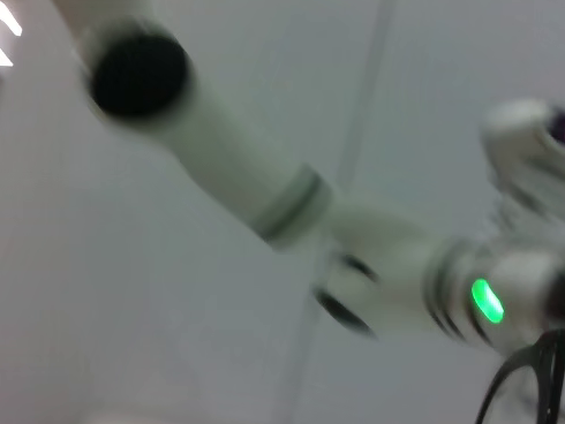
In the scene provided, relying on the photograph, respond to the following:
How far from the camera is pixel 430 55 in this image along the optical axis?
0.750 m

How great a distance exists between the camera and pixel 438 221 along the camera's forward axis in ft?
2.511

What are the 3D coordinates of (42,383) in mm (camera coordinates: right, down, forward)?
(-246, 176, 725)

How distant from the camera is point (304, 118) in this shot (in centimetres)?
73.8

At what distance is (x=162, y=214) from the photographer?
72.4 centimetres

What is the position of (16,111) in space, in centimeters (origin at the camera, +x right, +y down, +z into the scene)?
(-26.0, -9.9, 69.6)

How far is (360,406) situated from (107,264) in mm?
315

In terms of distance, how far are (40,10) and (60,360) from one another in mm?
350

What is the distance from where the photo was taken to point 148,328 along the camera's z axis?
735 mm

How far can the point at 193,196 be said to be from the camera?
72.4 cm

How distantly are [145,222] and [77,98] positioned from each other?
0.141 m

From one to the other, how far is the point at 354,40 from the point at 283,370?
1.186 ft

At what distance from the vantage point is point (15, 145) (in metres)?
0.698

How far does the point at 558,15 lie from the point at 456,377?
1.362ft

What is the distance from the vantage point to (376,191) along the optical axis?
0.752 metres

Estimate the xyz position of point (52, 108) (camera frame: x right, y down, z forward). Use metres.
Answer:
(-0.226, -0.102, 0.698)

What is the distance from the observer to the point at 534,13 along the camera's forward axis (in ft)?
2.492

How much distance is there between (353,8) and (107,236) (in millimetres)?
348
